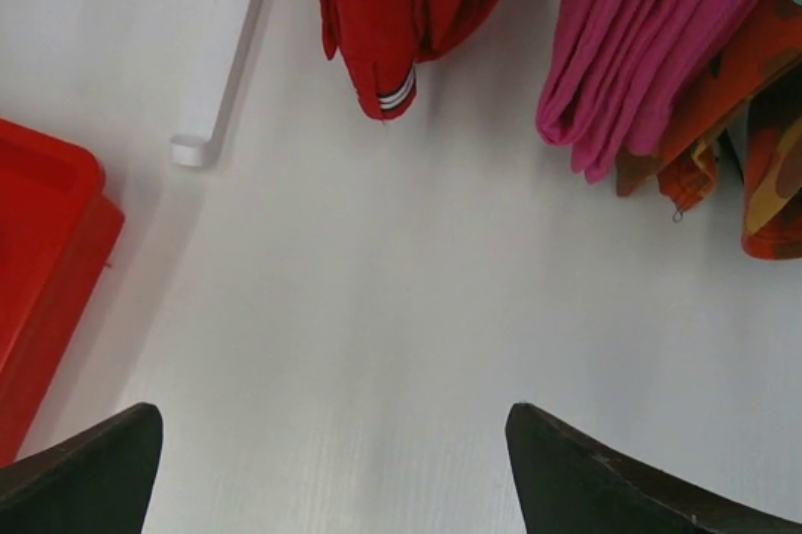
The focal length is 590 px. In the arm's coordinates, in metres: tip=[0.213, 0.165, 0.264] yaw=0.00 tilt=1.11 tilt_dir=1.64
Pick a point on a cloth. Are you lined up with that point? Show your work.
Cloth: pixel (387, 21)
Going straight down, the gripper lands at: (383, 451)
Error right in the image: about 0.012 m
Error up in the image: about 0.202 m
Image right, in the arm's axes = (cos(yaw), sin(yaw)) = (cos(0.00), sin(0.00)) = (1.000, 0.000)
Image up, in the arm's axes = (-sin(yaw), cos(yaw)) = (0.000, 1.000)
Move = error right * image right + error up * image up = 0.012 * (1.000, 0.000) + 0.202 * (0.000, 1.000) = (0.012, 0.202) m
New position = tip + move = (0.213, 0.165) + (0.012, 0.202) = (0.225, 0.367) m
Distance to move = sqrt(0.012^2 + 0.202^2) = 0.202 m
Lined up (within 0.02 m)? 0.202 >= 0.02, so no
